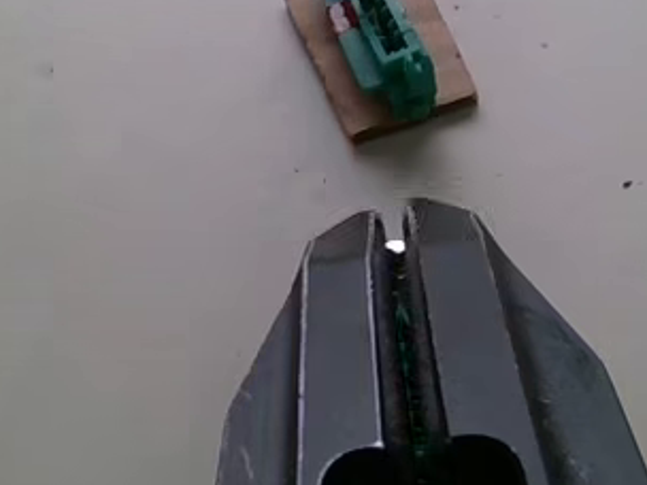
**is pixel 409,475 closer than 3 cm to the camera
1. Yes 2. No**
2. No

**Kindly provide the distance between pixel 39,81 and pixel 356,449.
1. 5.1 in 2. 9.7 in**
1. 5.1 in

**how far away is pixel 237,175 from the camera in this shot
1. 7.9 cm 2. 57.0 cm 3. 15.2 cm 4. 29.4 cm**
3. 15.2 cm

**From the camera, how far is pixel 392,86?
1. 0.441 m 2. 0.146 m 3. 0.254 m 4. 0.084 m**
2. 0.146 m

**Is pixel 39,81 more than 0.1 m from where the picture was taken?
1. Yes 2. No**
1. Yes

